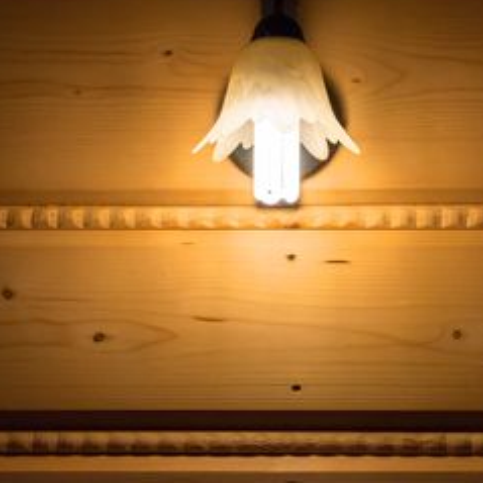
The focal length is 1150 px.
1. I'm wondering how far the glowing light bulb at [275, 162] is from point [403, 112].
approximately 163 mm
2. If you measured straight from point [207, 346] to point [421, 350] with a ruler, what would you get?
approximately 213 mm
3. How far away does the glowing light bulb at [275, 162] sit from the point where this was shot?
approximately 1079 mm
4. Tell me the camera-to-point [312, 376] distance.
approximately 1140 mm
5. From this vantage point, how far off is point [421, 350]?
approximately 1143 mm
